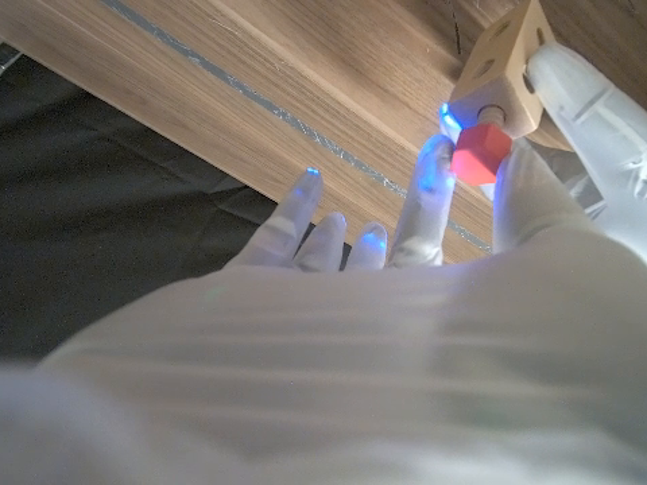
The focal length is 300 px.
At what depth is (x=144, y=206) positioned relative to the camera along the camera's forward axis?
564mm

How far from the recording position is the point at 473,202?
0.338m

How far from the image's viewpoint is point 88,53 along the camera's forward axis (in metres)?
0.443

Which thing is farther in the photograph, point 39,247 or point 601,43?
point 39,247

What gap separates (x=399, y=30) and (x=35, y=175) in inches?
23.44

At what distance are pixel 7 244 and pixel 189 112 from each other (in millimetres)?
337

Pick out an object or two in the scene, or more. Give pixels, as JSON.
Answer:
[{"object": "block", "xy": [502, 68]}, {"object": "red-headed screw", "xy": [477, 152]}]

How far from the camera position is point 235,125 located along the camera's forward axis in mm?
434

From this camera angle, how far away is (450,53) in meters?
0.217

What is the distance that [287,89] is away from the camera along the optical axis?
1.077 feet

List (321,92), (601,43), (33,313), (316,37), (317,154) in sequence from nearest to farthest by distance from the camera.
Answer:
(601,43) → (316,37) → (321,92) → (317,154) → (33,313)

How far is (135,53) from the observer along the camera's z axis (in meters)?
0.398

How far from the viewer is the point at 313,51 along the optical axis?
0.901 feet

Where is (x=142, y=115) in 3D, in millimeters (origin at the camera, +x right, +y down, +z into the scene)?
(-282, -186, 529)

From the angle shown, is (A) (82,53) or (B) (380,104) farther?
(A) (82,53)

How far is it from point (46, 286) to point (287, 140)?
0.437m

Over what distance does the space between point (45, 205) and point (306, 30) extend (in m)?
0.514

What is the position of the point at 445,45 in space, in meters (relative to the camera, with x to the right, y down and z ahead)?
(0.091, -0.134, 0.214)
